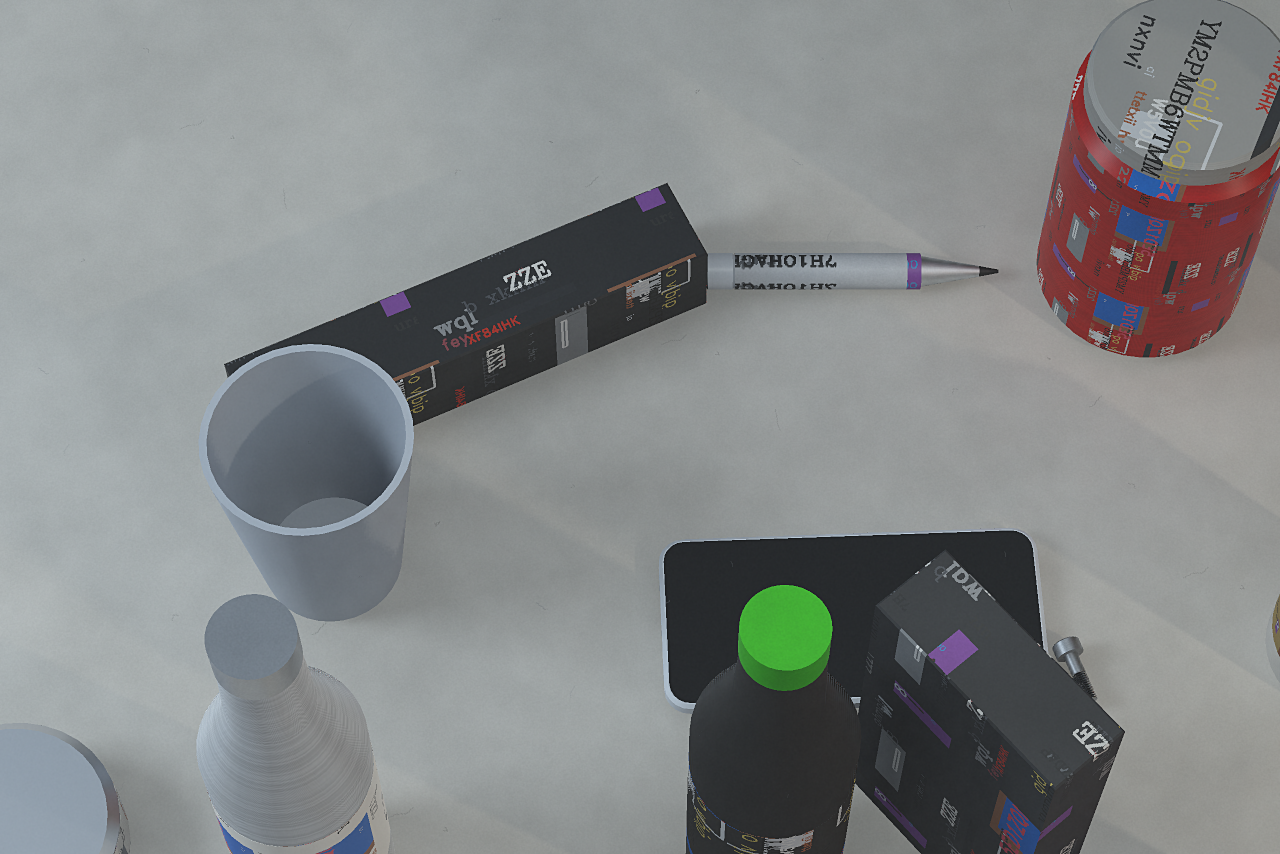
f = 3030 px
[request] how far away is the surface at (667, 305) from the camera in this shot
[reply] 1.3 m
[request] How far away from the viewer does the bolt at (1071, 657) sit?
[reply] 1.2 m
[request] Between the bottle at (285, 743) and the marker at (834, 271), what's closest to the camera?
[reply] the bottle
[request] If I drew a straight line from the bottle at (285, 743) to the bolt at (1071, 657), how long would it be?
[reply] 0.4 m
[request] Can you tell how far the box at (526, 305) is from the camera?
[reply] 1.2 m
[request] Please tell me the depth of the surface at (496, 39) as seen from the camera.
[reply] 1.4 m
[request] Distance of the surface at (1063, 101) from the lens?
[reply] 1.3 m
